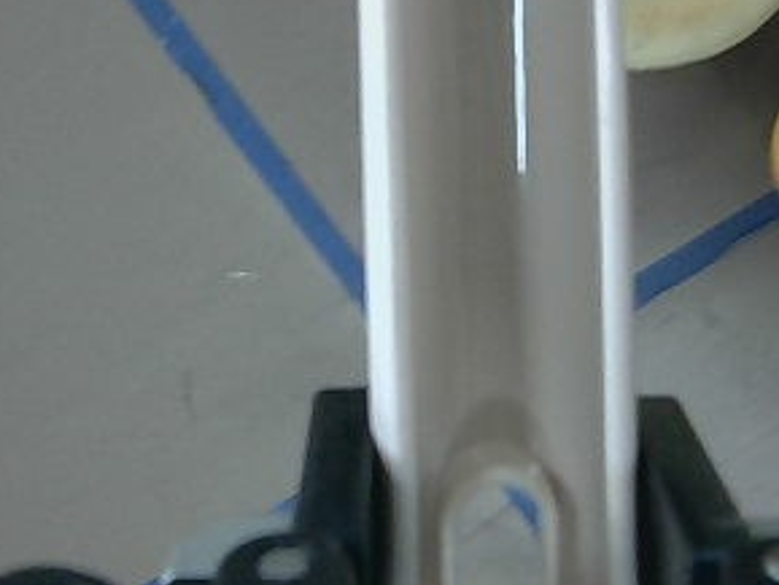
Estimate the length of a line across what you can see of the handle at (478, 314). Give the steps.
Actual size ≈ 3.0 cm
Endpoints: (371, 317), (630, 310)
Apparent size = √((630 − 371)² + (317 − 310)²) = 259 px
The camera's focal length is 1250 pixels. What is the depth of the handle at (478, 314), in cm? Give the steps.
Depth = focal length × actual size ÷ apparent size = 1250 × 3.0 ÷ 259 = 14.5 cm
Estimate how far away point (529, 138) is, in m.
0.147
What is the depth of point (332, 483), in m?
0.131
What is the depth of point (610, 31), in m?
0.143
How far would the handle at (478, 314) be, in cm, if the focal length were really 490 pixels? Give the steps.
Depth = focal length × actual size ÷ apparent size = 490 × 3.0 ÷ 259 = 5.7 cm
